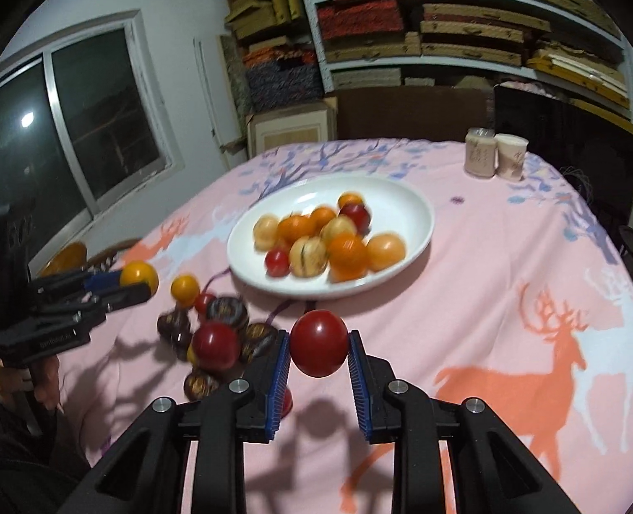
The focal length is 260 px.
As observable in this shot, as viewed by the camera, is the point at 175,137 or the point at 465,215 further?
the point at 175,137

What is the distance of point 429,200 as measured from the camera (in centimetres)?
37.4

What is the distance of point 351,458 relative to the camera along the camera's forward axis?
12.7 centimetres

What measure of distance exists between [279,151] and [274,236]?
1.774 ft

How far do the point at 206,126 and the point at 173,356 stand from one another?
5.214ft

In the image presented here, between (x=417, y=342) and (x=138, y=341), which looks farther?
(x=138, y=341)

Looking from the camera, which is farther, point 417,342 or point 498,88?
point 498,88

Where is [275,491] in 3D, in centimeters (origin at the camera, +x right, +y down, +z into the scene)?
(-2.8, 15.2, 11.5)

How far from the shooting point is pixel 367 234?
316 mm

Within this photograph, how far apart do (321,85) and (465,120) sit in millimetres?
871

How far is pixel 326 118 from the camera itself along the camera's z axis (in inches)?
52.17

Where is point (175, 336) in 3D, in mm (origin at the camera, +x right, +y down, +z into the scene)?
(-136, 74, 214)

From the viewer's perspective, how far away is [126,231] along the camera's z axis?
1.102 meters

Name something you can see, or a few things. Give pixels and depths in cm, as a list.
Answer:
- red tomato [318, 348]: 10.2 cm

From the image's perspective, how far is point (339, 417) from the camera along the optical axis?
6.14 inches

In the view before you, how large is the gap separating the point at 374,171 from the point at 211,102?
142.6 cm

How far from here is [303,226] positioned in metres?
0.292

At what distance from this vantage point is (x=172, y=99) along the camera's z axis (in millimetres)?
1123
